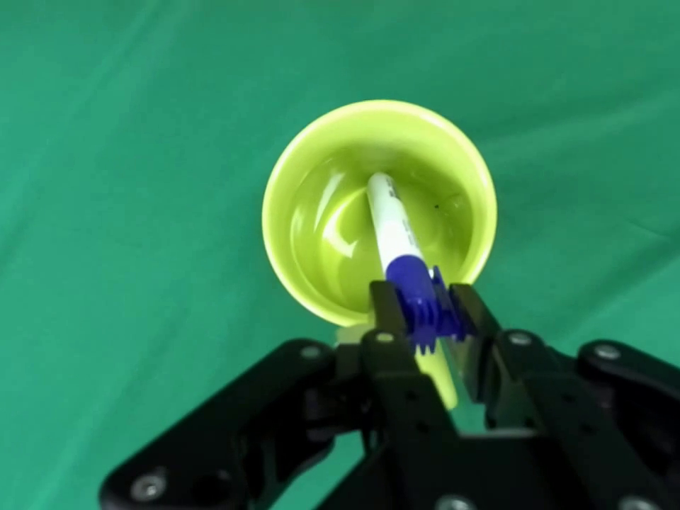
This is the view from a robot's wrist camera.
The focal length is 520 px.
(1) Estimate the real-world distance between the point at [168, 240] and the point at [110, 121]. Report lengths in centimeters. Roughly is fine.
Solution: about 9 cm
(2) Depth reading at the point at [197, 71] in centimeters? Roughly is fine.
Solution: about 32 cm
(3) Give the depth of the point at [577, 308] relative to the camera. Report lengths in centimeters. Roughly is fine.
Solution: about 27 cm
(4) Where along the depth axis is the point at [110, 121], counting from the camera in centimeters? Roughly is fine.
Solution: about 32 cm
